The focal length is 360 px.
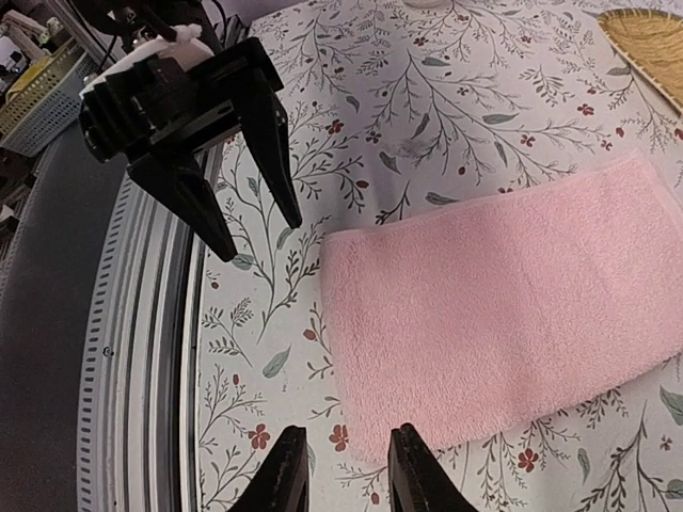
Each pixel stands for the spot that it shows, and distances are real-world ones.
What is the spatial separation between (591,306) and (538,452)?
10.4cm

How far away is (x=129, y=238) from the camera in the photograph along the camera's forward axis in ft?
1.233

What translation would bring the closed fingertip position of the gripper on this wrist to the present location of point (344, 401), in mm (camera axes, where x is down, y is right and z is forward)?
(48, -1, 140)

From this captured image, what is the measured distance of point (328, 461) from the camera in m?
0.218

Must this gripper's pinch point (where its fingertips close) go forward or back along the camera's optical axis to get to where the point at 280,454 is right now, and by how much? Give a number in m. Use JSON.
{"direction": "back", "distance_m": 0.018}

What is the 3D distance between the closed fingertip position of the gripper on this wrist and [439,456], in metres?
0.143

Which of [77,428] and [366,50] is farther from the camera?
[366,50]

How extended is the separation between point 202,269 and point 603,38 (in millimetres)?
519

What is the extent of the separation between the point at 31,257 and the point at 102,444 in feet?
1.283

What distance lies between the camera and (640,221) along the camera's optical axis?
0.711 ft

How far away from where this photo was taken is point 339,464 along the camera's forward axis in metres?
0.215

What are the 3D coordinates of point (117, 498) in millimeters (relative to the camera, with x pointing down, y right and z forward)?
(229, -210, 241)

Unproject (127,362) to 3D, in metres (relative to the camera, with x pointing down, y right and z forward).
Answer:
(0.106, -0.210, 0.301)

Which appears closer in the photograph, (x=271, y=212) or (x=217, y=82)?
(x=217, y=82)

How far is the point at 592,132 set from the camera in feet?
0.856

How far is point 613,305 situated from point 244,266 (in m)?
0.292

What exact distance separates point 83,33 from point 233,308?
71.1 centimetres

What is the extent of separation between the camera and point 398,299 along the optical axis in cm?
25.4

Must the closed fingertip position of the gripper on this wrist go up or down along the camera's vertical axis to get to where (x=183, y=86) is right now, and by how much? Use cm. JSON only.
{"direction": "up", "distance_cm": 11.2}

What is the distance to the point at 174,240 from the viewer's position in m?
0.349

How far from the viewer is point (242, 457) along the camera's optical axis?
0.234 m

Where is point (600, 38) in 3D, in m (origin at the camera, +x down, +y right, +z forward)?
(-0.256, 0.306, 0.305)

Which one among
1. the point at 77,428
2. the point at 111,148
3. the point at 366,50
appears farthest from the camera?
the point at 366,50

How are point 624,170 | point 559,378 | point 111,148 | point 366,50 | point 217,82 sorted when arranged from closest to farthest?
point 111,148
point 217,82
point 559,378
point 624,170
point 366,50

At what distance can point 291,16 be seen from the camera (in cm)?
50.1

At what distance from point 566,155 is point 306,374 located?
0.273 m

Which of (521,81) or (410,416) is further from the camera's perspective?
(521,81)
